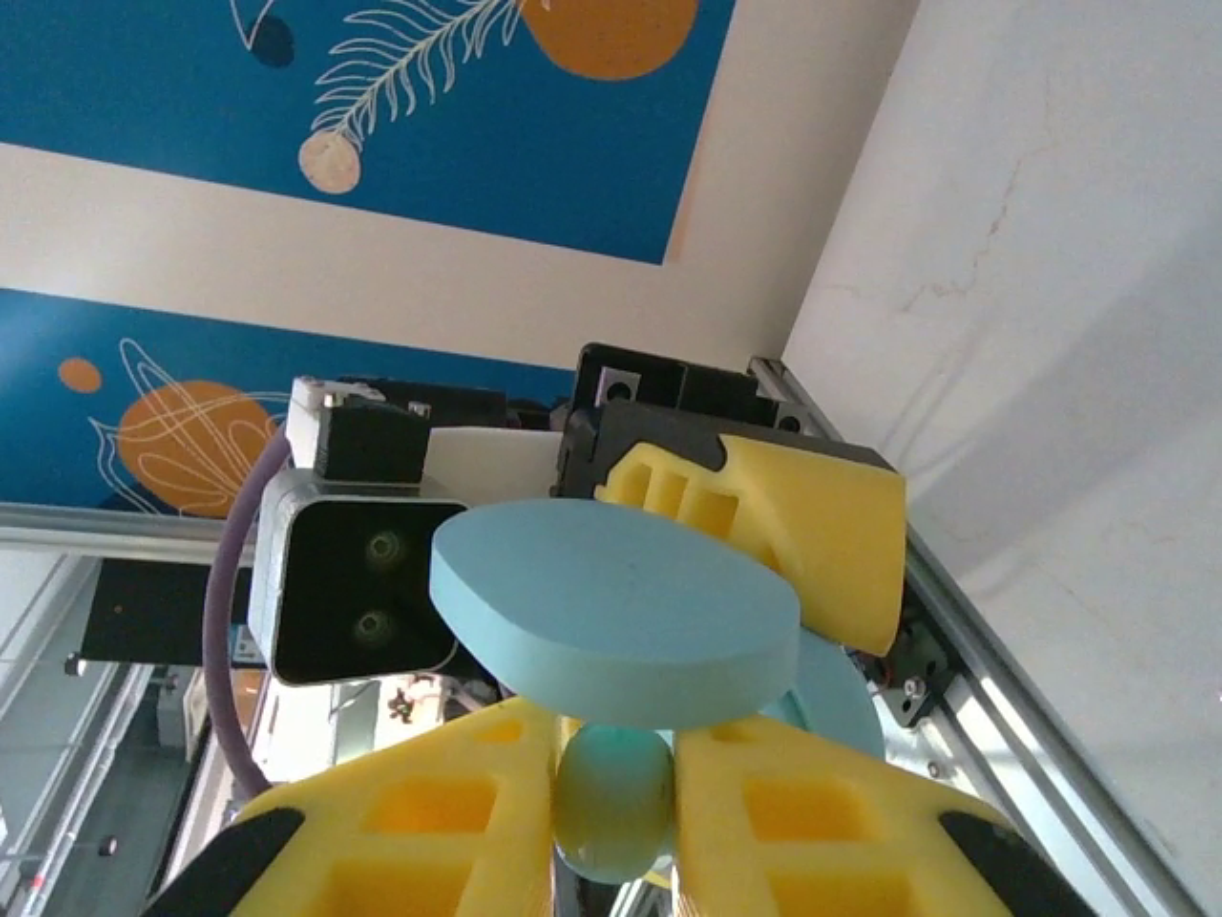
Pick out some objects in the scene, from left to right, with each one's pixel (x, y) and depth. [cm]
1. blue wall art panel: [102, 405], 70.5 cm
2. blue wall art panel: [560, 123], 63.8 cm

